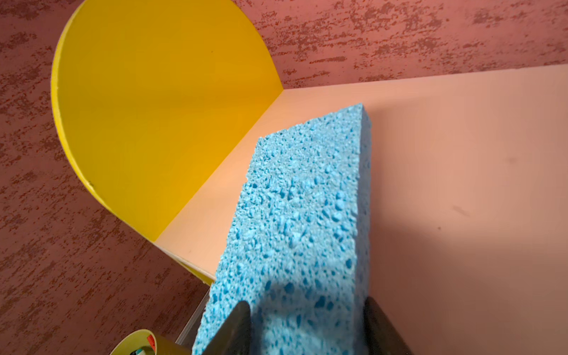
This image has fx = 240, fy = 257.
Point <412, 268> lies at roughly 4.0 in from the camera.
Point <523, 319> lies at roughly 3.0 in from the camera.
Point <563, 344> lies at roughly 2.7 in from the camera.
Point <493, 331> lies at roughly 3.1 in from the camera.
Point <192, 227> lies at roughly 7.1 in from the camera.
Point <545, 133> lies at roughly 4.6 in from the camera.
